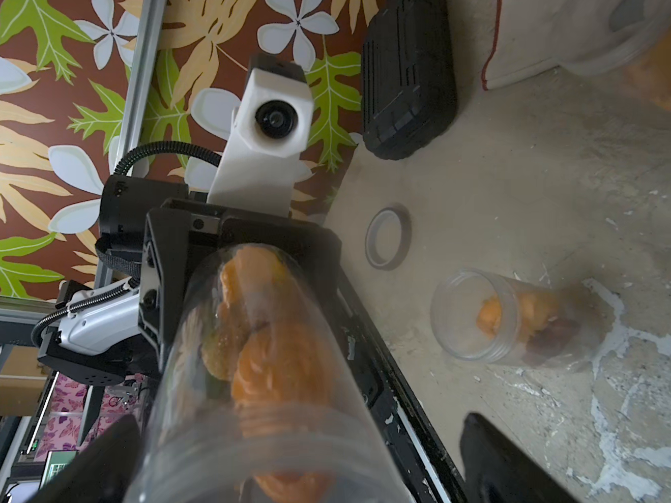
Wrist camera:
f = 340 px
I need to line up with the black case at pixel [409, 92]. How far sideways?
right: 5.7 in
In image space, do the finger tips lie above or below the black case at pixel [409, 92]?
below
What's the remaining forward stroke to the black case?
16.7 in
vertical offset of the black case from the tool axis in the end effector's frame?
up: 1.8 in
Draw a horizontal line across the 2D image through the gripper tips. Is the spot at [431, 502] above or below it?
below
